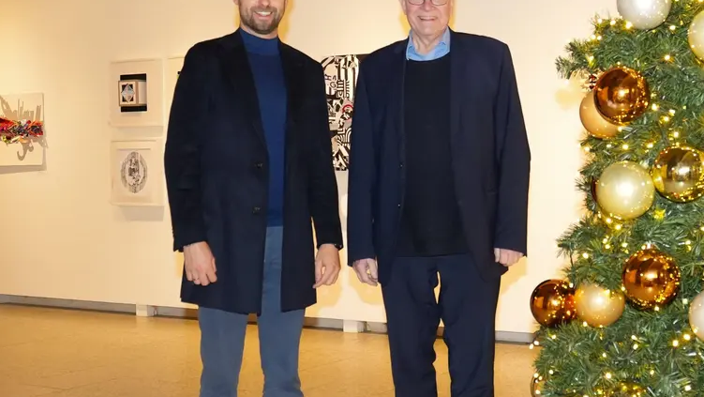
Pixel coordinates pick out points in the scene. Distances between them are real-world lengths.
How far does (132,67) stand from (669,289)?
7667 millimetres

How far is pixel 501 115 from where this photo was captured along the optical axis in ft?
11.7

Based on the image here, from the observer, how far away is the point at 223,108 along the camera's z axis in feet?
11.1

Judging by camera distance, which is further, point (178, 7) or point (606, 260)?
point (178, 7)

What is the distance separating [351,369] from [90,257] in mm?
4084

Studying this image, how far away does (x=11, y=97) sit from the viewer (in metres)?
10.3

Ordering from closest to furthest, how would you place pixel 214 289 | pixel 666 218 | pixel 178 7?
pixel 666 218, pixel 214 289, pixel 178 7

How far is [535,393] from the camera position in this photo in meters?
2.70

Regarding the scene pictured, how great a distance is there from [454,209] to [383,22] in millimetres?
4657

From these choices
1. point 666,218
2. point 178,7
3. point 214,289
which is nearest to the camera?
point 666,218

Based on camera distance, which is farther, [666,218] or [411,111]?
[411,111]

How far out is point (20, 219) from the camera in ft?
33.8

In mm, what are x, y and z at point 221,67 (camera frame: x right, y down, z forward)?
(-411, -417, 3394)

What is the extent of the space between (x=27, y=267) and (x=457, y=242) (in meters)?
7.61

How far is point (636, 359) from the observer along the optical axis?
238cm

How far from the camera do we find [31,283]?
1025 cm

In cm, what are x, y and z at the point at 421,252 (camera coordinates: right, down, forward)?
(23, 18, 350)

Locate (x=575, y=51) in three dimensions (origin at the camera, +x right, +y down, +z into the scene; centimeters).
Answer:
(56, -37, 261)

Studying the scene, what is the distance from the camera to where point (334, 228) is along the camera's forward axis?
3.54 meters

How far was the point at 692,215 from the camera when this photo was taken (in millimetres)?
2282

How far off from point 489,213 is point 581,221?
3.10 feet

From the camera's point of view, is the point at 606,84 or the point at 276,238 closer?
the point at 606,84

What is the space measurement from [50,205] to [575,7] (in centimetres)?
538
